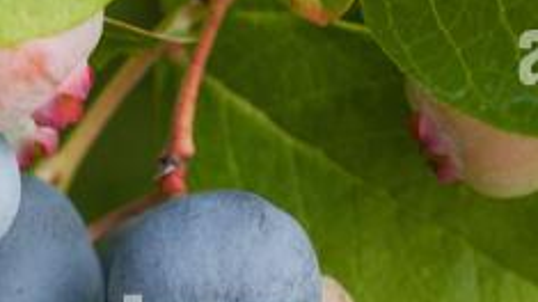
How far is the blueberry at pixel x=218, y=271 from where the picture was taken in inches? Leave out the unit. 7.9
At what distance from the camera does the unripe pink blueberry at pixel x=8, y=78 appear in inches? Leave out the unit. 7.6
